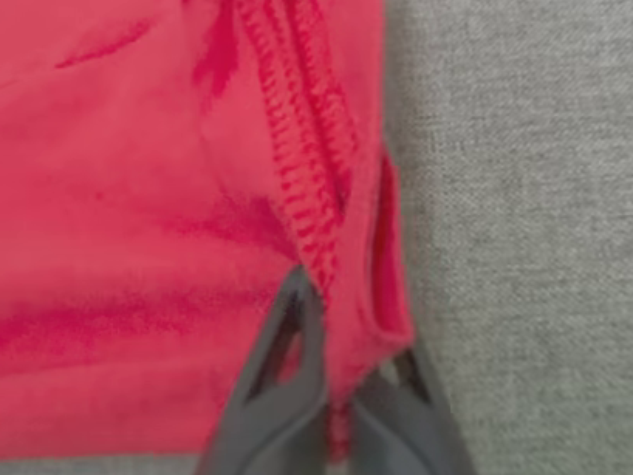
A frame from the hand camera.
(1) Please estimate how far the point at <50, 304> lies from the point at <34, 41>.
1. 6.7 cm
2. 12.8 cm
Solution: 1
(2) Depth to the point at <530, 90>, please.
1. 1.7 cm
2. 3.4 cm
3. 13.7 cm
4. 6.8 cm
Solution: 3
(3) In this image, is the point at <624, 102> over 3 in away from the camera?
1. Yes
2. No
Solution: 1
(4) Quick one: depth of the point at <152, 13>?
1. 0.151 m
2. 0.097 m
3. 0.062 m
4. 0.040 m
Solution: 1
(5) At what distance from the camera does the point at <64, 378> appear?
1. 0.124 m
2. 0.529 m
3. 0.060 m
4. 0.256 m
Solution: 1
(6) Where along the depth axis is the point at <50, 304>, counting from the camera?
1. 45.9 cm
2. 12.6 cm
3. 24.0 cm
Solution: 2
